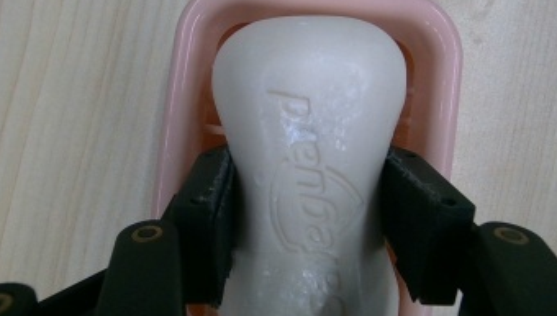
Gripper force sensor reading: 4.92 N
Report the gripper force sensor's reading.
The gripper force sensor reads 4.92 N.
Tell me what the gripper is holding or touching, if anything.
The gripper's fingers are closed around a white bar of soap.
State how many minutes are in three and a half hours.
There are 210 minutes in three and a half hours.
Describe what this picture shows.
A white bar of soap with raised lettering sits in a pink tray on a light wood-grain surface, with black gripper fingers on either side of it.
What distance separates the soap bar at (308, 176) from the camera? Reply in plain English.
Around 0.075 metres.
